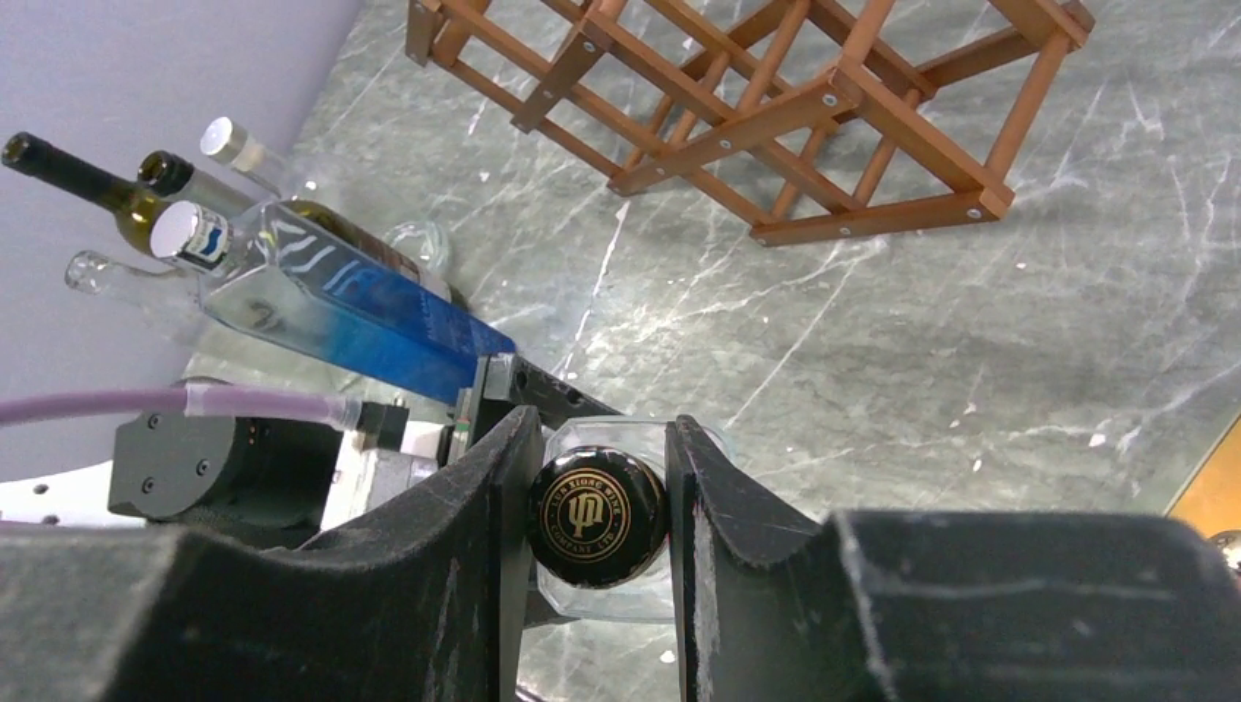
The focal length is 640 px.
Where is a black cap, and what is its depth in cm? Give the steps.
Pixel: (599, 516)
Opposite edges: (599, 445), (599, 588)
Size in the image = 588 - 445 = 143 px
Physical size ≈ 2.8 cm
Distance = focal length * physical size / size in the image = 640 * 2.8 / 143 = 12.5 cm
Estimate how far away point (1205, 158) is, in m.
0.446
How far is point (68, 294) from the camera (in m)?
0.667
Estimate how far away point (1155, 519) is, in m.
0.034
